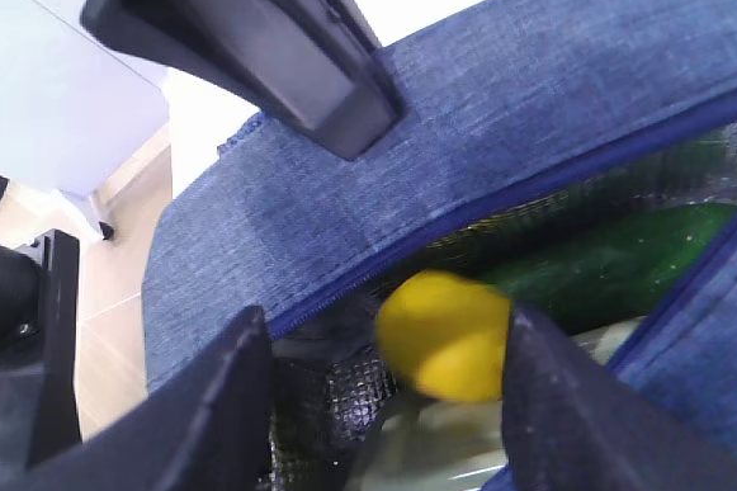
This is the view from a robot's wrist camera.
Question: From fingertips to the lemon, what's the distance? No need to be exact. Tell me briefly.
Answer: My estimate: 10 centimetres.

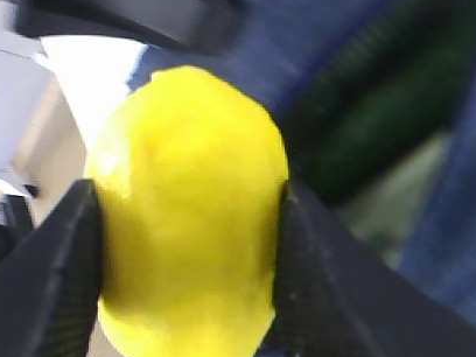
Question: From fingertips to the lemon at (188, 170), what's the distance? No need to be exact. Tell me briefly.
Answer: My estimate: 2 centimetres.

